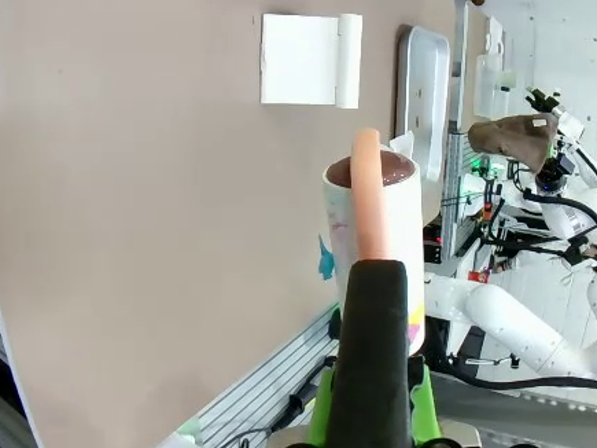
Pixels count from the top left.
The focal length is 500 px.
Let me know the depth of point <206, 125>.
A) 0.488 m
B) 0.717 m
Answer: A) 0.488 m
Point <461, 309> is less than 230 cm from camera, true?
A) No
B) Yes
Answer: B) Yes
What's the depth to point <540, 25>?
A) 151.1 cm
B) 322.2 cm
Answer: B) 322.2 cm
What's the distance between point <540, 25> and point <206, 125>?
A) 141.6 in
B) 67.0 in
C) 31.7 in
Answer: A) 141.6 in
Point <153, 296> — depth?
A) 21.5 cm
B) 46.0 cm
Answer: B) 46.0 cm
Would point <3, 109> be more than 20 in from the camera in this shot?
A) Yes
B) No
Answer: B) No
